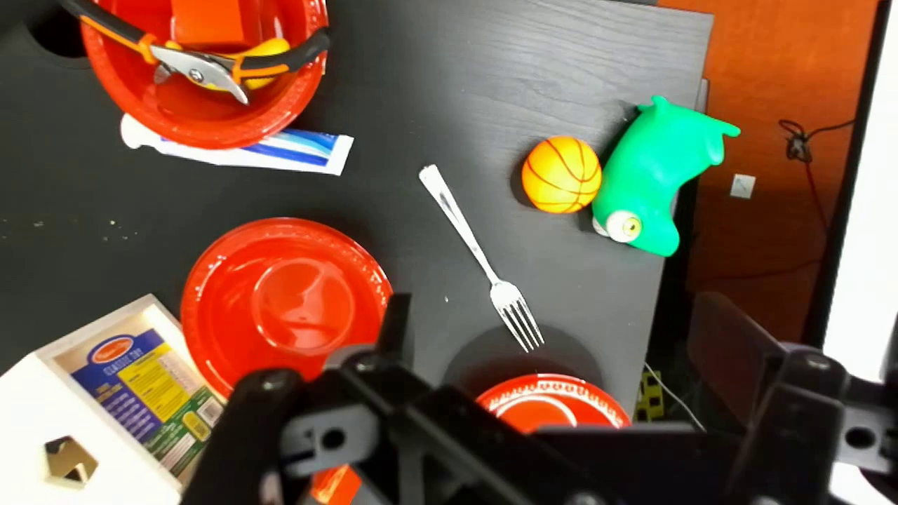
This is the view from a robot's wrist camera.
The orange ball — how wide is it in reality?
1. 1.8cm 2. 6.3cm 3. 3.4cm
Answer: 2
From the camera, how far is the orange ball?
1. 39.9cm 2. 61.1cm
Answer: 1
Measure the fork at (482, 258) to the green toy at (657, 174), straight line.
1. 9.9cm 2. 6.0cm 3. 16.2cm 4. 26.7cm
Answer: 3
